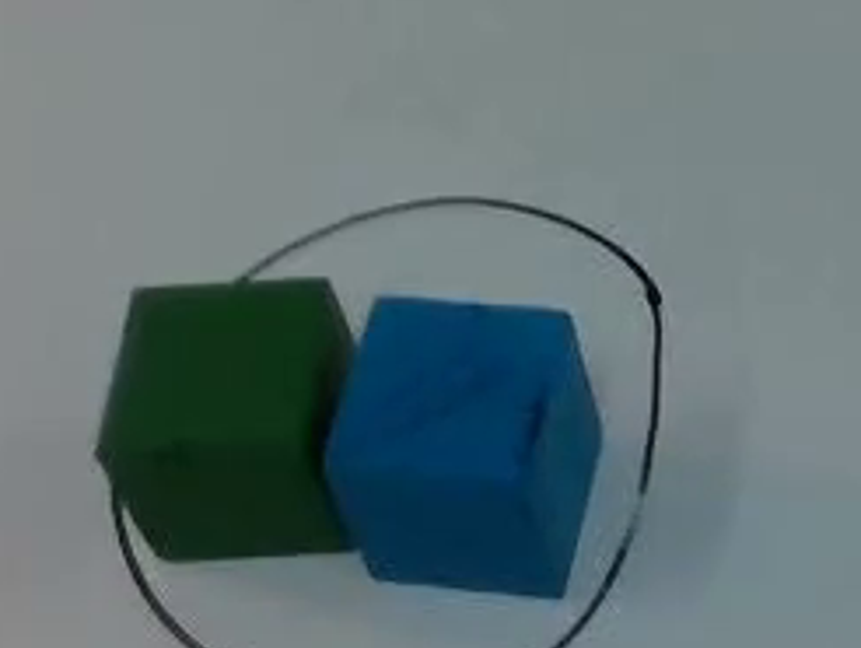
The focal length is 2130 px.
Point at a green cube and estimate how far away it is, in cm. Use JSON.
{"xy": [232, 366], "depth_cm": 50.3}
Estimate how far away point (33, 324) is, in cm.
59.3
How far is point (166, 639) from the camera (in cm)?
51.7
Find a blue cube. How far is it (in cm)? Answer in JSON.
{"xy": [463, 436], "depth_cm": 47.8}
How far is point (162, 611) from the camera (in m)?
0.52
